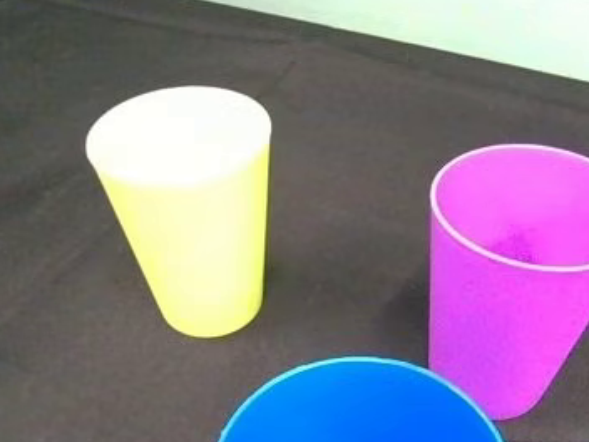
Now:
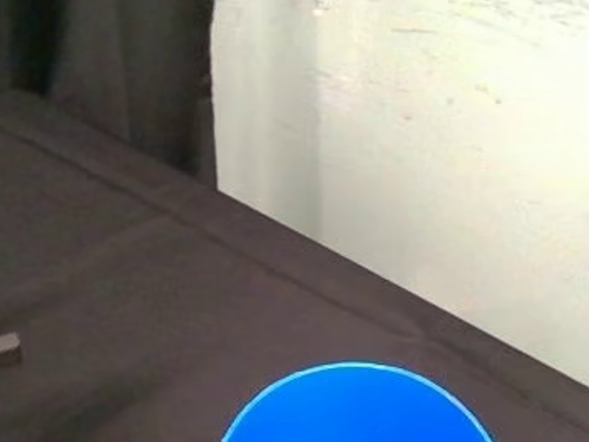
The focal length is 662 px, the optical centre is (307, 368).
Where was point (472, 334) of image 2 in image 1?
[352, 34]
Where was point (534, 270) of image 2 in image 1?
[424, 41]
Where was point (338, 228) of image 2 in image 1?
hidden
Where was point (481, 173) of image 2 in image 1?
out of view
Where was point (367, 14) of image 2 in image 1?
out of view
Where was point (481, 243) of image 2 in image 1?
[367, 27]
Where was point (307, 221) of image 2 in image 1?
hidden
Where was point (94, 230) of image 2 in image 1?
out of view
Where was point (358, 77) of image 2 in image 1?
out of view
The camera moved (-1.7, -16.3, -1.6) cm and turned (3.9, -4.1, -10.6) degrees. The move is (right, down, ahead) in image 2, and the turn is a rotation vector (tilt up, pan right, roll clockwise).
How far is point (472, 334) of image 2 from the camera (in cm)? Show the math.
In image 1: (352, 34)
Lens distortion: small
Corrected for the turn = (352, 34) rotated by (-3.9, 4.1, 10.6) degrees = (453, 103)
Disparity in y = 103 - 334 = -231 px
Pixels from centre = 103 - 368 = -265 px
Depth = (focal length * move down - pixels from centre * move ahead) / disparity = (662 * (-16.3) - (-265) * (-1.6)) / (-231) = (-10790.6 - 424) / (-231) = -11214.6 / (-231) = 48.5 cm
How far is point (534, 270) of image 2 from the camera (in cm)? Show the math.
In image 1: (424, 41)
Lens distortion: small
Corrected for the turn = (424, 41) rotated by (-3.9, 4.1, 10.6) degrees = (523, 121)
Disparity in y = 121 - 270 = -149 px
Pixels from centre = 121 - 368 = -247 px
Depth = (focal length * move down - pixels from centre * move ahead) / disparity = (662 * (-16.3) - (-247) * (-1.6)) / (-149) = (-10790.6 - 395.2) / (-149) = -11185.8 / (-149) = 75.1 cm
